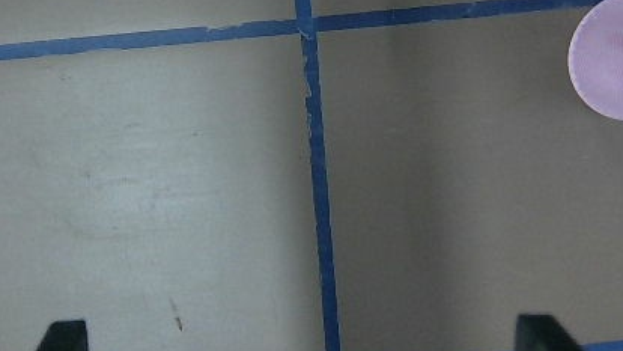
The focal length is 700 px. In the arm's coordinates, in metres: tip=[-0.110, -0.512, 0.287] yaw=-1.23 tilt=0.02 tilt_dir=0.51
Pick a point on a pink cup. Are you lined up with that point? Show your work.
Pink cup: at (619, 41)
Going straight down, the gripper lands at: (267, 127)
Error right in the image ≈ 0.194 m
Error up in the image ≈ 0.054 m
Image right, in the arm's axes = (cos(yaw), sin(yaw)) = (cos(-1.23), sin(-1.23)) = (0.334, -0.942)
Image up, in the arm's axes = (-sin(yaw), cos(yaw)) = (0.942, 0.334)
Move = error right × image right + error up × image up = 0.194 × (0.334, -0.942) + 0.054 × (0.942, 0.334) = (0.116, -0.165) m
Goal = tip + move = (-0.110, -0.512) + (0.116, -0.165) = (0.006, -0.677) m
Distance to move = √(0.116² + (-0.165)²) = 0.202 m
Lined up (within 0.02 m)? 0.202 ≥ 0.02, so no
